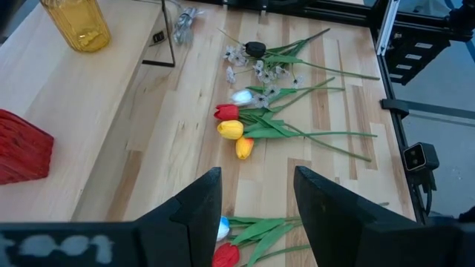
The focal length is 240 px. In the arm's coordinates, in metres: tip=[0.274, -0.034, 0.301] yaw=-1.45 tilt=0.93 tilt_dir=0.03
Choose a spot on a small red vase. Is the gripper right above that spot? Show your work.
Small red vase: pixel (25, 142)
Spot straight below the gripper: (224, 255)
Offset right in the image ≈ -0.211 m
Offset up in the image ≈ 0.081 m
Image right, in the arm's axes = (cos(yaw), sin(yaw)) = (cos(-1.45), sin(-1.45)) = (0.121, -0.993)
Image up, in the arm's axes = (-sin(yaw), cos(yaw)) = (0.993, 0.121)
Move = offset right × image right + offset up × image up = -0.211 × (0.121, -0.993) + 0.081 × (0.993, 0.121) = (0.055, 0.219) m
New position = tip + move = (0.274, -0.034) + (0.055, 0.219) = (0.329, 0.185) m
Length of the move = √(0.055² + 0.219²) = 0.226 m
Lined up (within 0.02 m)? 0.226 ≥ 0.02, so no
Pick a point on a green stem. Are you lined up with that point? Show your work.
Green stem: pixel (323, 144)
Spot straight below the gripper: (224, 255)
Offset right in the image ≈ 0.194 m
Offset up in the image ≈ 0.205 m
Image right, in the arm's axes = (cos(yaw), sin(yaw)) = (cos(-1.45), sin(-1.45)) = (0.121, -0.993)
Image up, in the arm's axes = (-sin(yaw), cos(yaw)) = (0.993, 0.121)
Move = offset right × image right + offset up × image up = 0.194 × (0.121, -0.993) + 0.205 × (0.993, 0.121) = (0.227, -0.168) m
New position = tip + move = (0.274, -0.034) + (0.227, -0.168) = (0.501, -0.202) m
Length of the move = √(0.227² + (-0.168)²) = 0.282 m
Lined up (within 0.02 m)? 0.282 ≥ 0.02, so no
